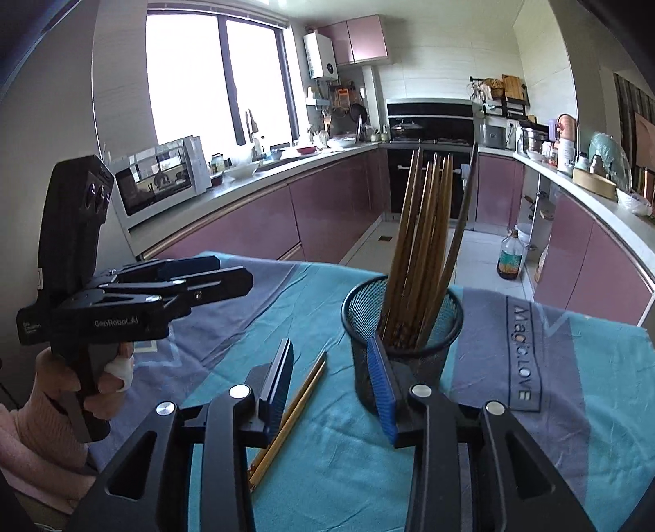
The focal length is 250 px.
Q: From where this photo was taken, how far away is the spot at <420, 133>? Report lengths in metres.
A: 1.907 m
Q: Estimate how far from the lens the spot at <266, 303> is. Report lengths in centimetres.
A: 34.7 cm
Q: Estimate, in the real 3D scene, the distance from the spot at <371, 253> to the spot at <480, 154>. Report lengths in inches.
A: 50.1 in
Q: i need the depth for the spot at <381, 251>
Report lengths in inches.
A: 75.1 in
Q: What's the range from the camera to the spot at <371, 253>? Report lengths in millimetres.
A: 1891 mm
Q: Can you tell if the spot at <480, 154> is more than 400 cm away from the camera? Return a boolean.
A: false
